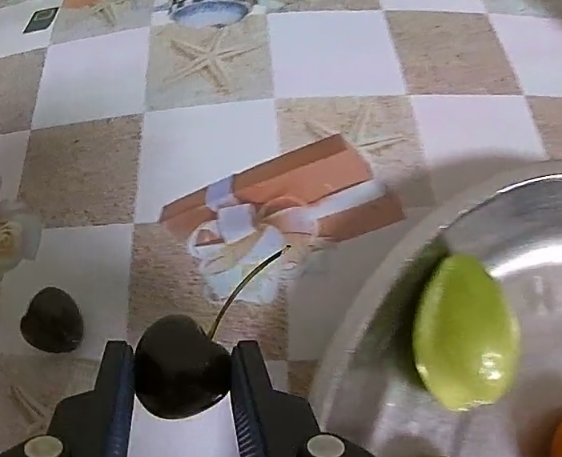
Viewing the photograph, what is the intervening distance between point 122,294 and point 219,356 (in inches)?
3.63

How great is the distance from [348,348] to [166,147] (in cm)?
12.9

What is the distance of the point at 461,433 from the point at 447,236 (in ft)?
0.245

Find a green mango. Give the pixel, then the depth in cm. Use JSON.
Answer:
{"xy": [467, 333], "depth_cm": 15.4}

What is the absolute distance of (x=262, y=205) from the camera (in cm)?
21.1

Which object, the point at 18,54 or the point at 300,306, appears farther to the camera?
the point at 18,54

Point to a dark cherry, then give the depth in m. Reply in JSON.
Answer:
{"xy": [181, 377], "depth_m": 0.117}

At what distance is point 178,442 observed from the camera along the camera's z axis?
173 millimetres

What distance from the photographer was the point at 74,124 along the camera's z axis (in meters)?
0.236

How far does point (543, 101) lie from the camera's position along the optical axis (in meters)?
0.228

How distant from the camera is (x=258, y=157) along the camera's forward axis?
0.220m

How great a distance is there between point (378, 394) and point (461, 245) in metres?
0.062

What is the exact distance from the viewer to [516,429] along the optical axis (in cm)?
16.8

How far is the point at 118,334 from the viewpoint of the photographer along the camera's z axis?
0.192 m

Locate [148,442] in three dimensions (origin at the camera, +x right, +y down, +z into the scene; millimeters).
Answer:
(-49, 84, 174)

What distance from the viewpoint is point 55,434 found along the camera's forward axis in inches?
3.06

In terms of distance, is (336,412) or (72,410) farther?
(336,412)

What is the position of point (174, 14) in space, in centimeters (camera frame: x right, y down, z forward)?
(-5.8, -12.5, 26.1)

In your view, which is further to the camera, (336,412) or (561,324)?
(561,324)
